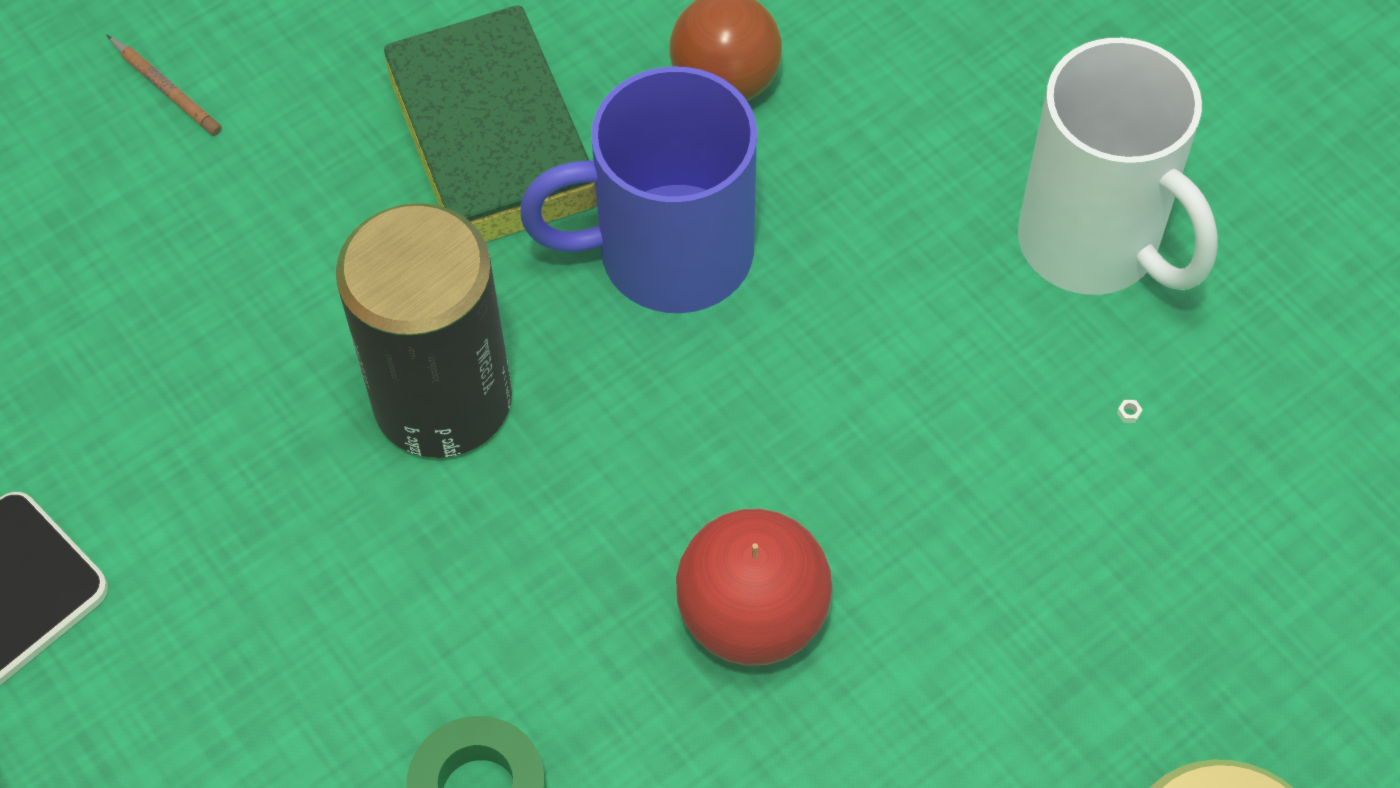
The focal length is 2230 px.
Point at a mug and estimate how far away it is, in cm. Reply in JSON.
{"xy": [664, 156], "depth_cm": 108.8}
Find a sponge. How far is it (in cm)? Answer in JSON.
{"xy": [487, 119], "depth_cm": 110.1}
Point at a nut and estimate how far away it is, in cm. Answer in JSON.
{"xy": [1132, 406], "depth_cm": 104.9}
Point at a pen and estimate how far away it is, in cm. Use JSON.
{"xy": [167, 87], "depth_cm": 113.8}
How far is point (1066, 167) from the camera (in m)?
1.007
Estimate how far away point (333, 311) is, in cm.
108.1
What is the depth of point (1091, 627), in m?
0.998
